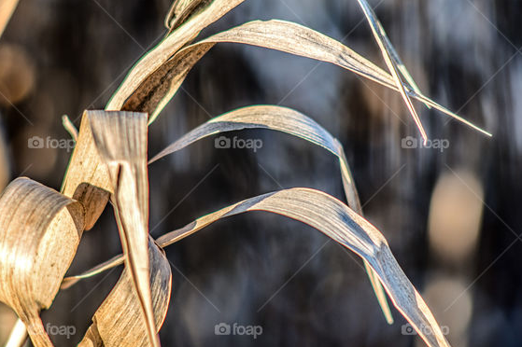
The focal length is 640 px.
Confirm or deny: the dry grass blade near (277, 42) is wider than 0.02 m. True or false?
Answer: false
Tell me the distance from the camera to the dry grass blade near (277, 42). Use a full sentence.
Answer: The dry grass blade near (277, 42) has a depth from the camera of 0.24 m.
